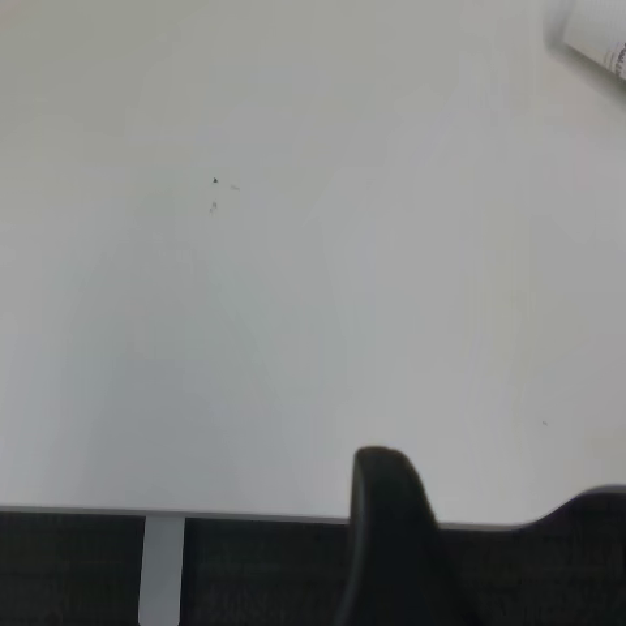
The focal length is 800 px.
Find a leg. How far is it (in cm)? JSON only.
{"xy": [163, 531], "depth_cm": 150.2}
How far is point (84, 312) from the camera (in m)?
0.55
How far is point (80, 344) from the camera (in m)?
0.54
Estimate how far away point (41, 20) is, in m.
0.67
